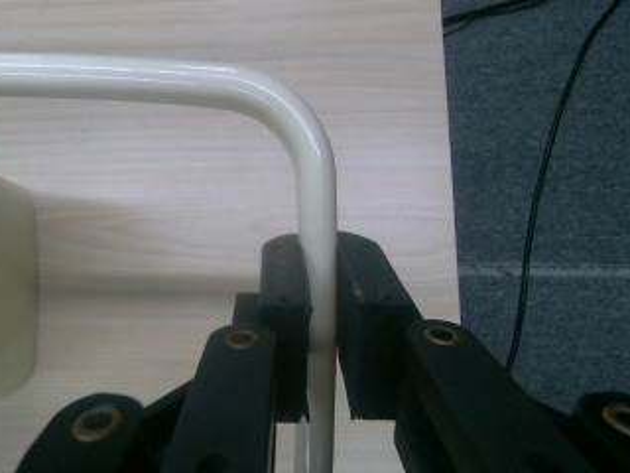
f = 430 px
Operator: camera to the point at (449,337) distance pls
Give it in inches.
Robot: Approximately 3 inches.
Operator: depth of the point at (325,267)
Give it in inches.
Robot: Approximately 3 inches.
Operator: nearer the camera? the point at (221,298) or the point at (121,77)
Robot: The point at (121,77).
